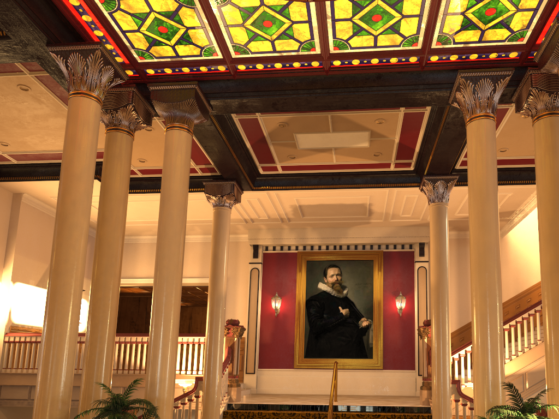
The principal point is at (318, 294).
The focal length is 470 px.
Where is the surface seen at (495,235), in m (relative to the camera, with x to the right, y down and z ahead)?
(2.12, -0.70, 5.65)

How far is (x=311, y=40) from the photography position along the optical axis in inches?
226

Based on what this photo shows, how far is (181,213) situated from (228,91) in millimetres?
1844

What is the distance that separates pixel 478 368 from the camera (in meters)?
5.47

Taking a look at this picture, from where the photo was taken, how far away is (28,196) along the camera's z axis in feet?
37.6

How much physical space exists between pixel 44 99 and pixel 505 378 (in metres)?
9.63

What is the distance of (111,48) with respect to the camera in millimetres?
5930

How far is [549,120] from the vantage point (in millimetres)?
5798

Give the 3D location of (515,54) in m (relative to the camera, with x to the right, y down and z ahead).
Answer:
(2.45, -3.01, 5.97)

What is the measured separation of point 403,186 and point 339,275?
477 cm

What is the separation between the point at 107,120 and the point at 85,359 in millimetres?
3160

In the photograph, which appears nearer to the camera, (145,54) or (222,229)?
(145,54)

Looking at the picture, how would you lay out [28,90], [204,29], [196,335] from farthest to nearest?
[196,335]
[28,90]
[204,29]

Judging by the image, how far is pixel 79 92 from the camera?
5.48m

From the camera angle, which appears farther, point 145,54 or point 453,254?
point 453,254

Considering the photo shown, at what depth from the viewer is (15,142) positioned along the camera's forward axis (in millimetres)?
8486

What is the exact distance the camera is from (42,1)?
512 centimetres

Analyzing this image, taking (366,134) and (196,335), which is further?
(196,335)

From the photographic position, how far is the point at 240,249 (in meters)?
14.6

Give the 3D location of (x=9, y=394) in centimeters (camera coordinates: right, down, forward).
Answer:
(-682, 223, 1058)

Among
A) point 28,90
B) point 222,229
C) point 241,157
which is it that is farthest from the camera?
point 222,229

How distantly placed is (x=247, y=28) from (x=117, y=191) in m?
2.58

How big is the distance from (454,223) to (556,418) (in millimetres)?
8744
